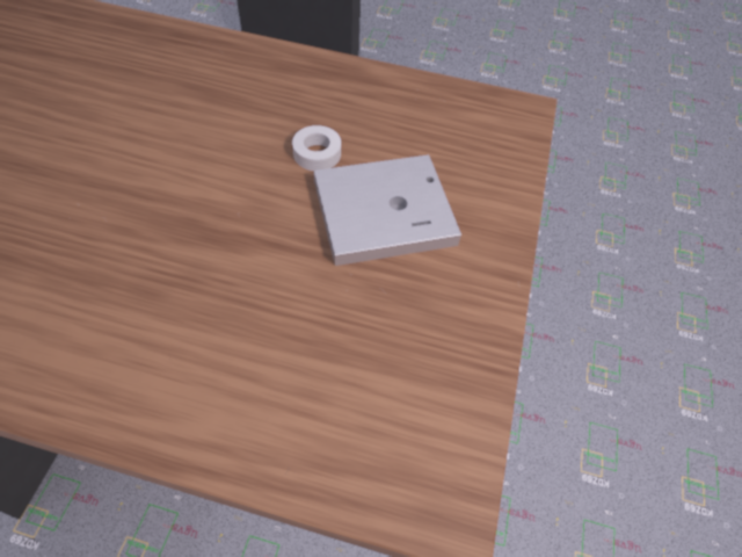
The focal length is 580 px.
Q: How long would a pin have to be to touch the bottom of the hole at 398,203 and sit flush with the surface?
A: Approximately 0.6 inches.
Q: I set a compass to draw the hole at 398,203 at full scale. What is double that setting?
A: Approximately 0.8 inches.
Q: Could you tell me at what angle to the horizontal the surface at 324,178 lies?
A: Approximately 1°.
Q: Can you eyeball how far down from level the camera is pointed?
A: Approximately 56°.
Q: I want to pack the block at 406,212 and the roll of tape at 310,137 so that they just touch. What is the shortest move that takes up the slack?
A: Approximately 0.7 inches.
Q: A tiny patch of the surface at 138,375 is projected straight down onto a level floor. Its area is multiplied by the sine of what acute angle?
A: Approximately 90°.
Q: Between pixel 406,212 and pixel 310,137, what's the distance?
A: Approximately 6.5 inches.
